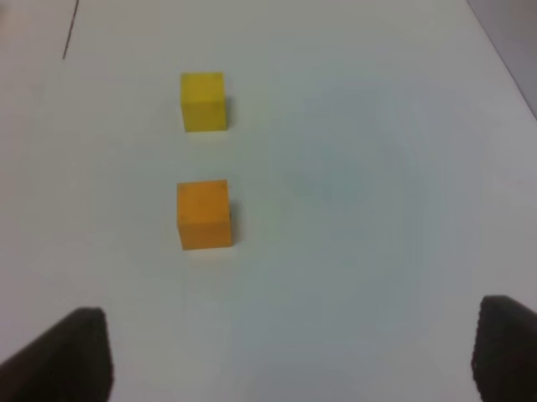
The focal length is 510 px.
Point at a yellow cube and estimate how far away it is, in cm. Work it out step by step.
Location: (202, 88)
Opposite edges: (204, 73), (204, 131)
Apparent size = 131 - 73 = 58 px
Physical size: about 5.4 cm
Depth = focal length * physical size / apparent size = 510 * 5.4 / 58 = 47.5 cm
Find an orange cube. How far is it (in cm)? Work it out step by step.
Location: (204, 218)
Opposite edges: (201, 182), (205, 248)
Apparent size = sqrt((205 - 201)^2 + (248 - 182)^2) = 66 px
Physical size: about 5.3 cm
Depth = focal length * physical size / apparent size = 510 * 5.3 / 66 = 41.0 cm
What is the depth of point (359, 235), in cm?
42.9
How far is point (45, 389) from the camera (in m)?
0.09
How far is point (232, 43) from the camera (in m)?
0.59
